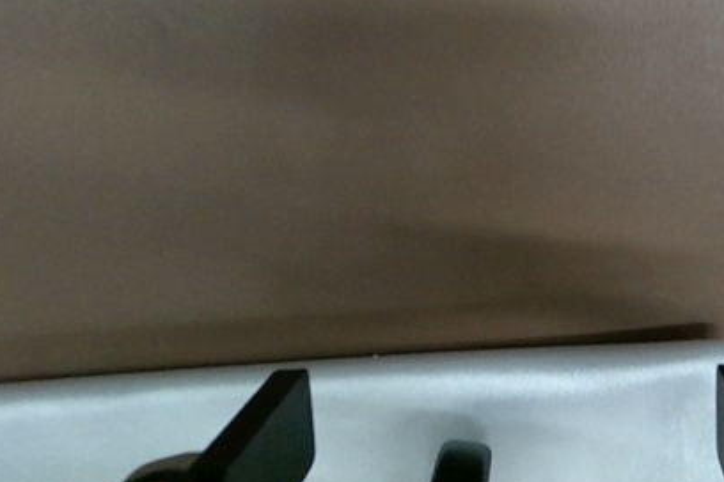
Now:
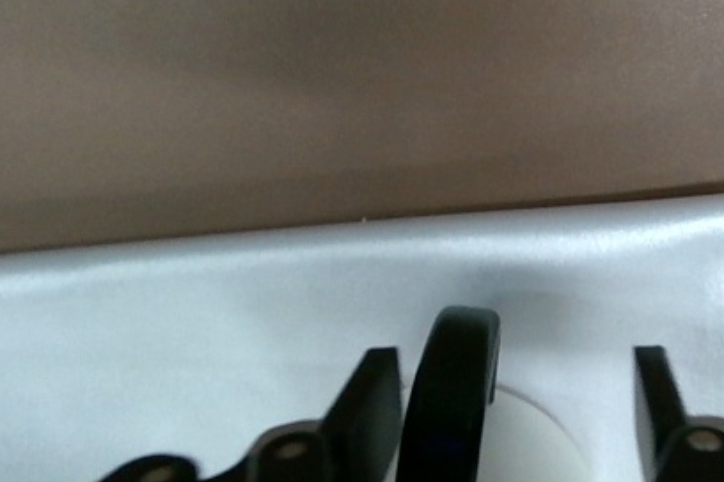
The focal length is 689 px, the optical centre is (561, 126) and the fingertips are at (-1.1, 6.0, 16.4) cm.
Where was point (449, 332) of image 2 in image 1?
[450, 467]
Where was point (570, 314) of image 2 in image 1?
[553, 447]
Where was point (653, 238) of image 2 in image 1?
[624, 380]
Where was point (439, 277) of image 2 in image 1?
[440, 414]
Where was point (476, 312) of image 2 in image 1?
[473, 446]
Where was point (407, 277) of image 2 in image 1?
[412, 413]
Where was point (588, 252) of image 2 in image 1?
[568, 392]
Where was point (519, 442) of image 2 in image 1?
out of view
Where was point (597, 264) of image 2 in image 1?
[576, 404]
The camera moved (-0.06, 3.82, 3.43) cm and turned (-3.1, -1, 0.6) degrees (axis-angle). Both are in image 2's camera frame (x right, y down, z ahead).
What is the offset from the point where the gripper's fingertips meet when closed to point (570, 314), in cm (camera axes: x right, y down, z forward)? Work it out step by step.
In image 1: (553, 447)
Lens distortion: small
Corrected for the turn = (553, 447) rotated by (3.1, 1, -0.6) degrees = (568, 403)
Parallax in y = 403 − 314 = 89 px
Pixels from centre = 403 − 126 = 277 px
Depth = (focal length × move down − pixels from centre × move ahead) / parallax = (689 × 3.82 − 277 × 3.43) / 89 = (2631.98 − 950.11) / 89 = 1681.87 / 89 = 18.9 cm
Right of the camera = (x − centre x) × depth / focal length = (570 − 561) × 18.9 / 689 = 0.2 cm
Down from the camera = (y − centre y) × depth / focal length = (314 − 126) × 18.9 / 689 = 5.2 cm
From the fingertips = (right, down, depth) − fingertips = (0.2, 5.2, 18.9) − (-1.1, 6.0, 16.4) = (1.3, -0.8, 2.5) cm
Would the fingertips close on that exact spot? no
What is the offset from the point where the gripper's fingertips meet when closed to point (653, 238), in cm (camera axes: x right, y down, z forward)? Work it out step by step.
In image 1: (624, 380)
Lens distortion: small
Corrected for the turn = (624, 380) rotated by (3.1, 1, -0.6) degrees = (637, 338)
Parallax in y = 338 − 238 = 100 px
Pixels from centre = 338 − 126 = 212 px
Depth = (focal length × move down − pixels from centre × move ahead) / parallax = (689 × 3.82 − 212 × 3.43) / 100 = (2631.98 − 727.16) / 100 = 1904.82 / 100 = 19.0 cm
Right of the camera = (x − centre x) × depth / focal length = (653 − 561) × 19.0 / 689 = 2.5 cm
Down from the camera = (y − centre y) × depth / focal length = (238 − 126) × 19.0 / 689 = 3.1 cm
From the fingertips = (right, down, depth) − fingertips = (2.5, 3.1, 19.0) − (-1.1, 6.0, 16.4) = (3.6, -2.9, 2.6) cm
Would the fingertips close on that exact spot? no
